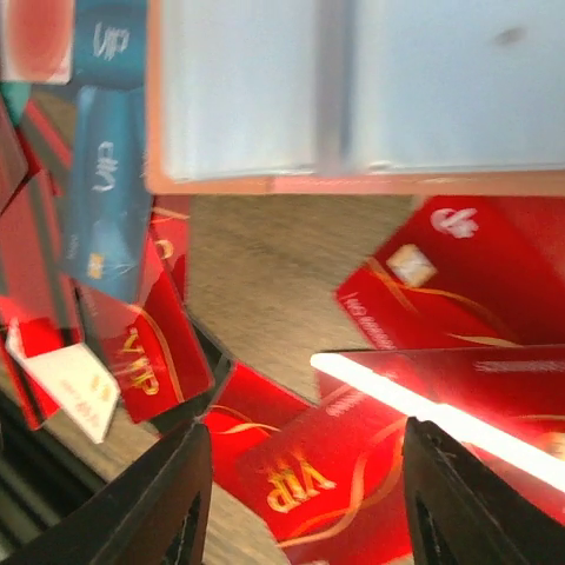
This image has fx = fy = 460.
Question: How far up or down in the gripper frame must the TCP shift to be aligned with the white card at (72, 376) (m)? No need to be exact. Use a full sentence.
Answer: The gripper's vertical error to the white card at (72, 376), expressed in its own frame, is 0.06 m down.

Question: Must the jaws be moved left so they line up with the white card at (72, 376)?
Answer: Yep.

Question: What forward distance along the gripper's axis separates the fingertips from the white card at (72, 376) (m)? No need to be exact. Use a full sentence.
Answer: Projected onto the approach axis, the distance from the fingertips to the white card at (72, 376) comes to 0.11 m.

